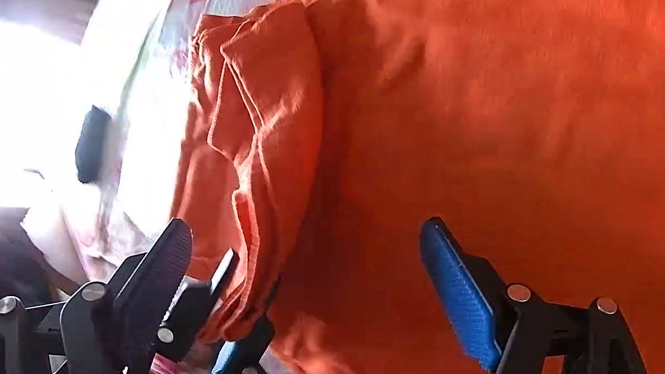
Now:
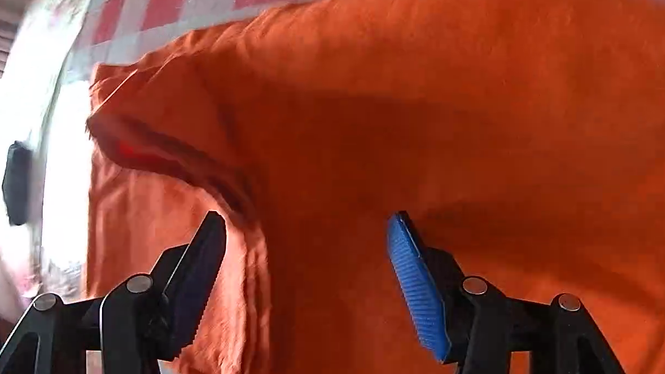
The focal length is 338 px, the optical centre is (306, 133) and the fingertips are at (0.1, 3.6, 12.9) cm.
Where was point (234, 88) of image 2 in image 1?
[355, 34]
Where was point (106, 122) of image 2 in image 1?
[211, 70]
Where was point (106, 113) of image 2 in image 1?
[212, 61]
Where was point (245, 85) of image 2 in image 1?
[367, 31]
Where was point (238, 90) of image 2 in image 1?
[360, 36]
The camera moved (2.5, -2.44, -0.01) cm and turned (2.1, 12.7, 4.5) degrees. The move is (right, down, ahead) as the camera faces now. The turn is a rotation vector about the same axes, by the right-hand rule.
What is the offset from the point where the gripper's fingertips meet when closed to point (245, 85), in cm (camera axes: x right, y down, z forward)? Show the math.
In image 1: (367, 31)
Lens distortion: too large to triangulate
Estimated depth ≈ 17.4 cm
Right of the camera = (x - centre x) × depth / focal length = (245 - 306) × 17.4 / 338 = -3.1 cm
Down from the camera = (y - centre y) × depth / focal length = (85 - 133) × 17.4 / 338 = -2.5 cm
From the fingertips = (right, down, depth) - fingertips = (-3.1, -2.5, 17.4) - (0.1, 3.6, 12.9) = (-3.2, -6.1, 4.5) cm
Is that point where the fingertips would close? no
